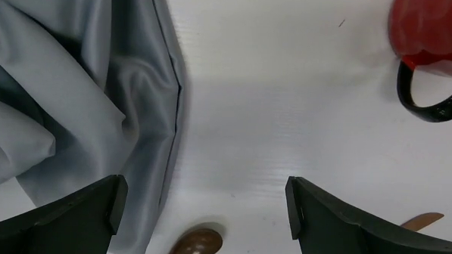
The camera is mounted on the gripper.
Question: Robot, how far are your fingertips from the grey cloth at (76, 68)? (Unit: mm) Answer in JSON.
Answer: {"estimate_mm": 100}

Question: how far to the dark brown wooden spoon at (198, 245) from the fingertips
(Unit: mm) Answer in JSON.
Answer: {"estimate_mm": 129}

